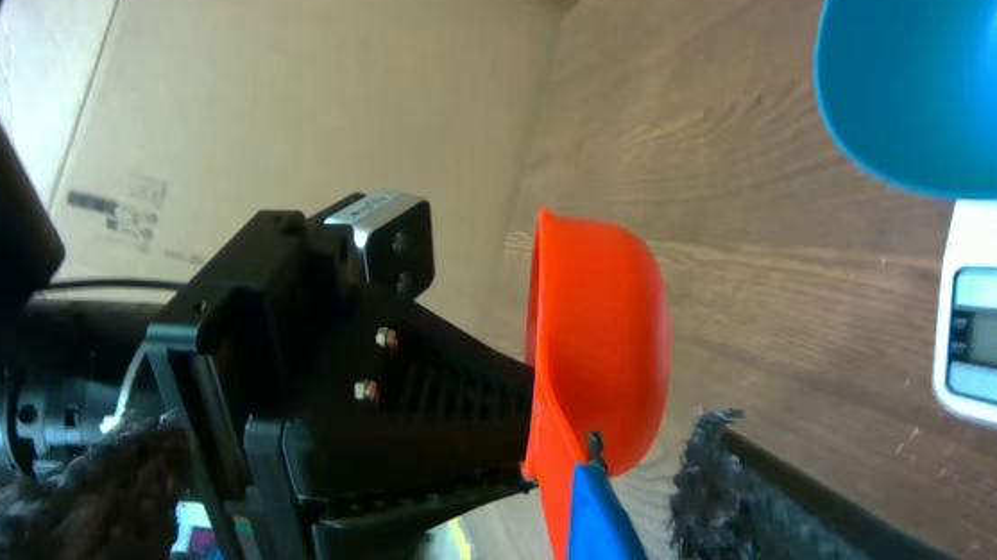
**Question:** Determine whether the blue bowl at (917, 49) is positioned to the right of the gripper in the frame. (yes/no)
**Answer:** Yes

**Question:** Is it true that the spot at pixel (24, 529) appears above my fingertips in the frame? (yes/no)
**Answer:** No

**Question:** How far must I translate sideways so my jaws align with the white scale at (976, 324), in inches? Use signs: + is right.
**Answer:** 9

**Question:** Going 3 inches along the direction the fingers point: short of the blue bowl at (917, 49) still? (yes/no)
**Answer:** Yes

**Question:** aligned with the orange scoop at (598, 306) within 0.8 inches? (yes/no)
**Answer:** No

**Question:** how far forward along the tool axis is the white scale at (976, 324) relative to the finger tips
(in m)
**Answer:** 0.14

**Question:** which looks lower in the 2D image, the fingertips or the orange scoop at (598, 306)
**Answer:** The fingertips

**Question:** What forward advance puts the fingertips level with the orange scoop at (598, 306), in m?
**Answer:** 0.02

